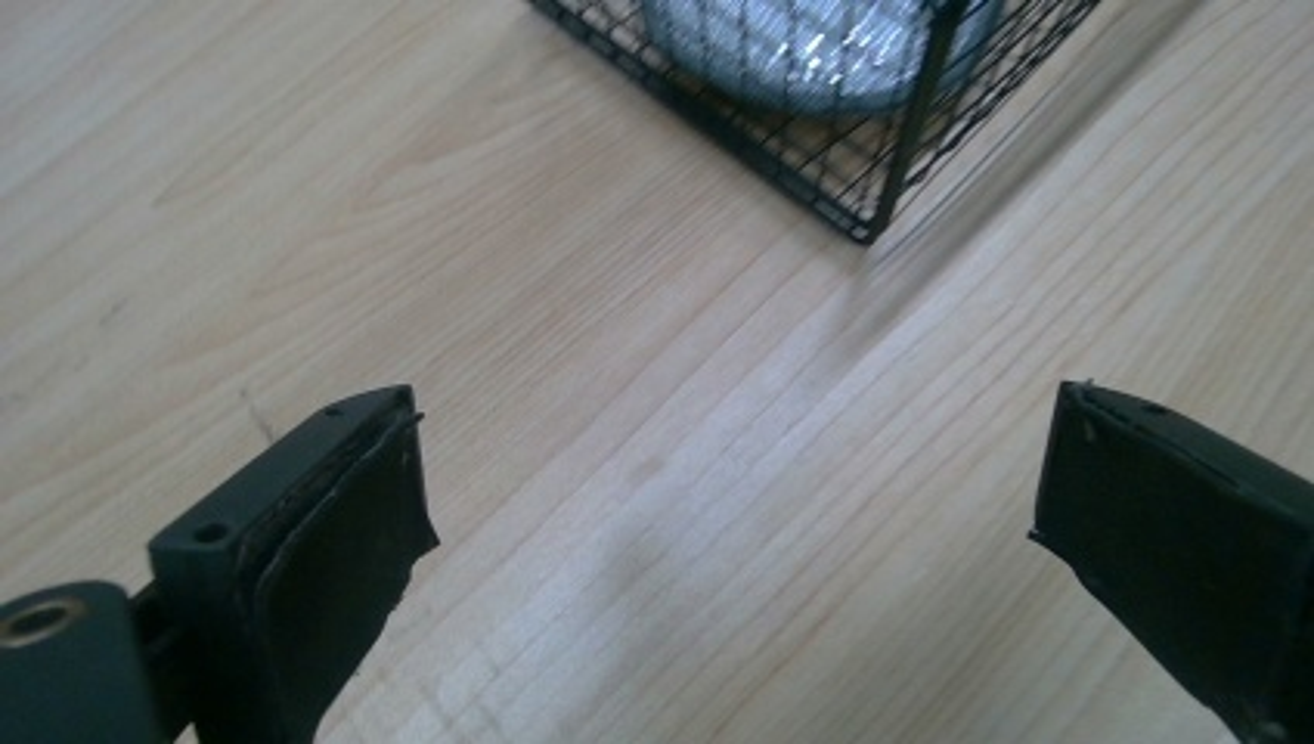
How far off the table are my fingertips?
To bring its tips level with the table, the hand must descend 0.056 m.
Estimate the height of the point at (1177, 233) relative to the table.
Measured up from the table, the point at (1177, 233) is at 0.000 m.
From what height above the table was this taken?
The lens's height over the table is 0.166 m.
